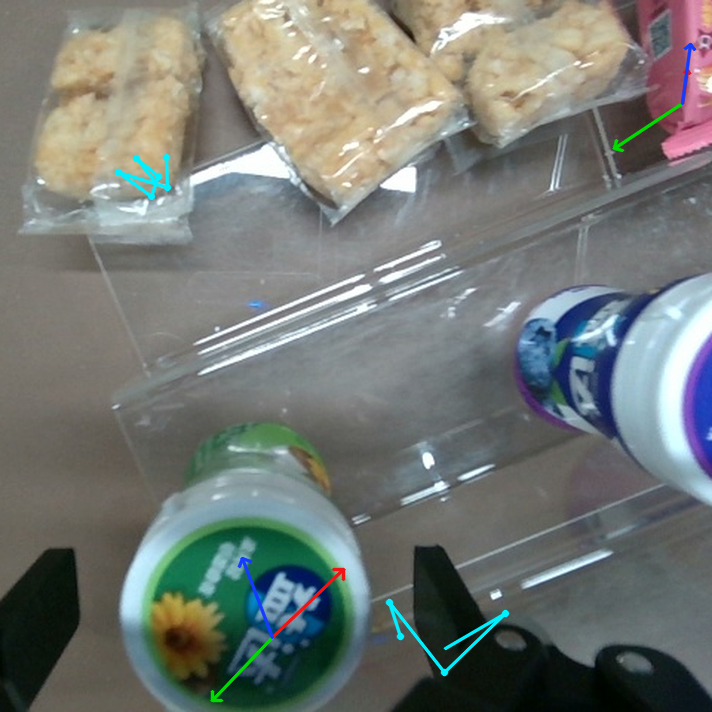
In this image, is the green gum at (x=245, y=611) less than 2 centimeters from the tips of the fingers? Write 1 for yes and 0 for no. 0
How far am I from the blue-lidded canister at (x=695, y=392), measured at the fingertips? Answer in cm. 11.2
